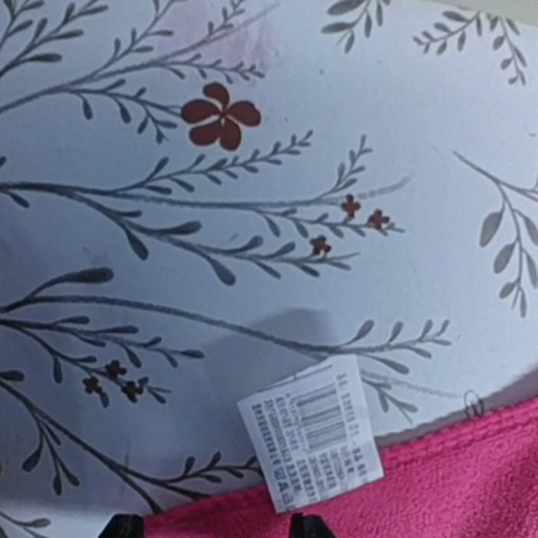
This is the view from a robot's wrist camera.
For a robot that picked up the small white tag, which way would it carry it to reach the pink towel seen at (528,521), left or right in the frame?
right
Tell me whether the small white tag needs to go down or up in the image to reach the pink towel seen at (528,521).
down
